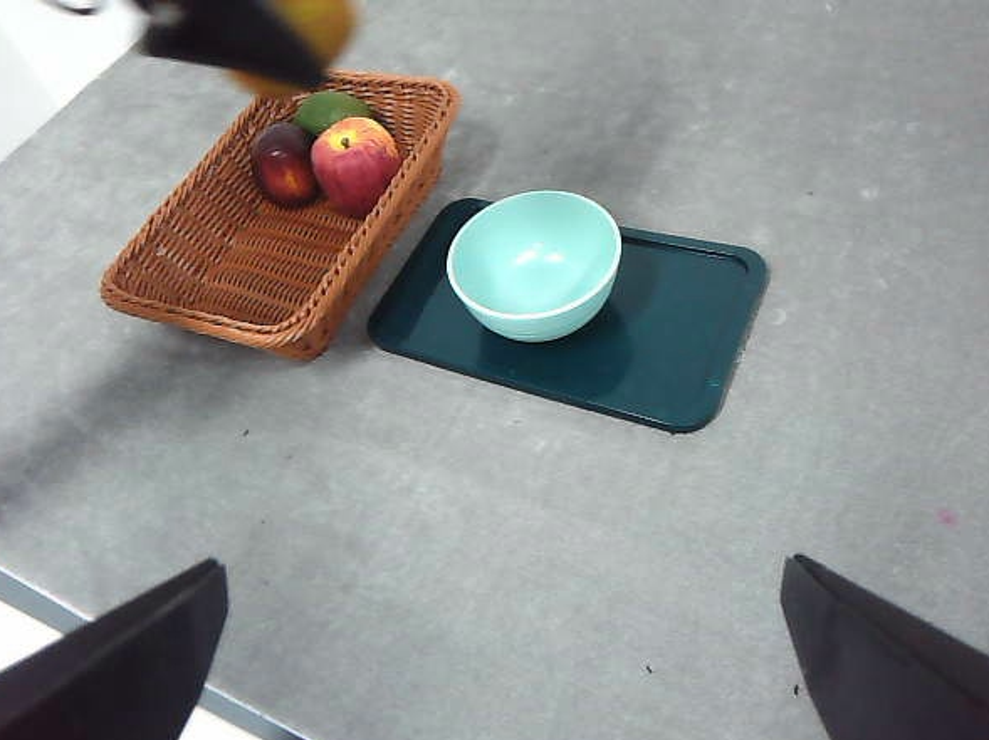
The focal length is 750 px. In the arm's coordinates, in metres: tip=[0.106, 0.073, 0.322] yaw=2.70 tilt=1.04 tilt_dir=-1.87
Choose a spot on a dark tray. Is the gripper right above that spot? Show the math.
Dark tray: pixel (652, 361)
Spot straight below the gripper: below the picture
Gap right in the picture ≈ 0.036 m
Gap up in the picture ≈ 0.285 m
Picture right, in the arm's axes = (cos(yaw), sin(yaw)) = (cos(2.70), sin(2.70)) = (-0.904, 0.427)
Picture up, in the arm's axes = (-sin(yaw), cos(yaw)) = (-0.427, -0.904)
Move = gap right * picture right + gap up * picture up = 0.036 * (-0.904, 0.427) + 0.285 * (-0.427, -0.904) = (-0.154, -0.242) m
New position = tip + move = (0.106, 0.073) + (-0.154, -0.242) = (-0.048, -0.169) m
Length of the move = sqrt((-0.154)^2 + (-0.242)^2) = 0.287 m
Lined up (within 0.02 m)? 0.287 >= 0.02, so no
